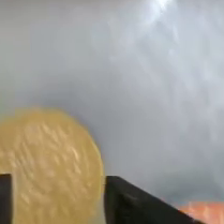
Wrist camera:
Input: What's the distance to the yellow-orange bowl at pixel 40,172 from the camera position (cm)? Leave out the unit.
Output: 31
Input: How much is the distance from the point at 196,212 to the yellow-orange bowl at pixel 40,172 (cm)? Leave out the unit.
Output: 14
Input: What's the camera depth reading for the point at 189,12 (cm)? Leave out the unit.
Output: 36
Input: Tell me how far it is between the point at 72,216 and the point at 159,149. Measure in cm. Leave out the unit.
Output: 11
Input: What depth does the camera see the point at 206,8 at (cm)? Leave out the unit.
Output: 36
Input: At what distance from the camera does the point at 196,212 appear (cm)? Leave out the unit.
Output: 31
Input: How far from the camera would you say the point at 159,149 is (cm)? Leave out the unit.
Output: 37
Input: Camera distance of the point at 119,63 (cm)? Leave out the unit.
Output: 36
